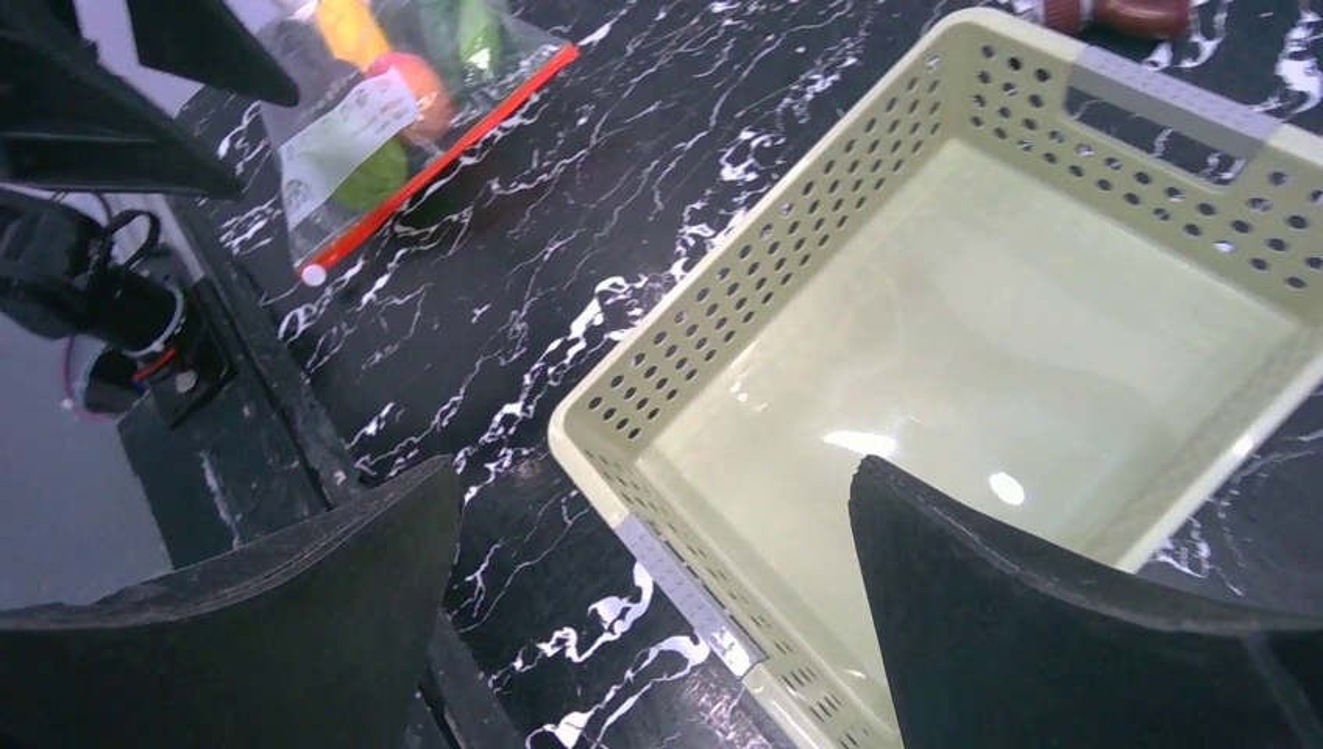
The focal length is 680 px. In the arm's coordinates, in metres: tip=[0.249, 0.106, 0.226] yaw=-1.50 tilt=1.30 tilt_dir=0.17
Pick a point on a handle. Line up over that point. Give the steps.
Handle: pixel (1233, 128)
Going straight down, the gripper lands at: (794, 582)
Offset right in the picture ≈ 0.196 m
Offset up in the picture ≈ 0.152 m
Picture right, in the arm's axes = (cos(yaw), sin(yaw)) = (cos(-1.50), sin(-1.50)) = (0.071, -0.997)
Picture up, in the arm's axes = (-sin(yaw), cos(yaw)) = (0.997, 0.071)
Move = offset right · picture right + offset up · picture up = 0.196 · (0.071, -0.997) + 0.152 · (0.997, 0.071) = (0.165, -0.185) m
Target = tip + move = (0.249, 0.106) + (0.165, -0.185) = (0.414, -0.079) m
Length of the move = √(0.165² + (-0.185)²) = 0.248 m
Lined up to begin with (within 0.02 m)? 0.248 ≥ 0.02, so no
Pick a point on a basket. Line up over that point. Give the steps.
Basket: pixel (999, 308)
Going straight down, the gripper lands at: (794, 582)
Offset right in the picture ≈ 0.117 m
Offset up in the picture ≈ 0.131 m
Picture right, in the arm's axes = (cos(yaw), sin(yaw)) = (cos(-1.50), sin(-1.50)) = (0.071, -0.997)
Picture up, in the arm's axes = (-sin(yaw), cos(yaw)) = (0.997, 0.071)
Move = offset right · picture right + offset up · picture up = 0.117 · (0.071, -0.997) + 0.131 · (0.997, 0.071) = (0.139, -0.107) m
Target = tip + move = (0.249, 0.106) + (0.139, -0.107) = (0.388, -0.001) m
Length of the move = √(0.139² + (-0.107)²) = 0.175 m
Lined up to begin with (within 0.02 m)? 0.175 ≥ 0.02, so no
